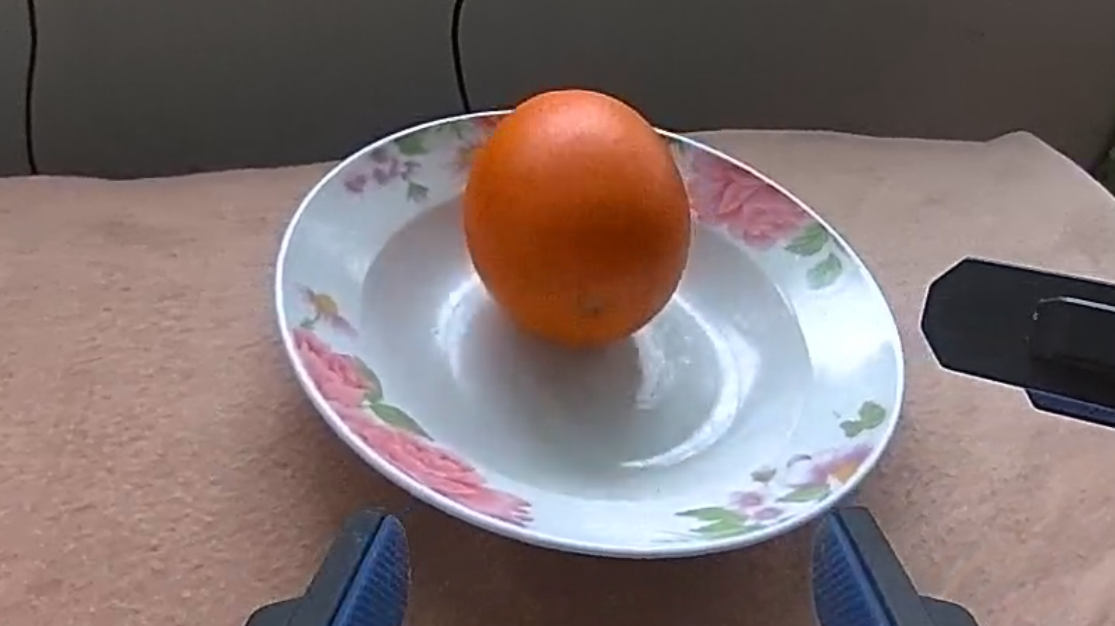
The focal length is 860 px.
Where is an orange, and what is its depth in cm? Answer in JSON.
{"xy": [575, 219], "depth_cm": 21.3}
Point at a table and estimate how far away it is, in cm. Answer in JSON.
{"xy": [2, 383], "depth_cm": 19.9}
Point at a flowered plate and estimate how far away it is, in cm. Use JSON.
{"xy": [842, 387], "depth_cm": 23.9}
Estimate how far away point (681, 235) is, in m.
0.230
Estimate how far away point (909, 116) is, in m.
0.627
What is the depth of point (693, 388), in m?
0.254
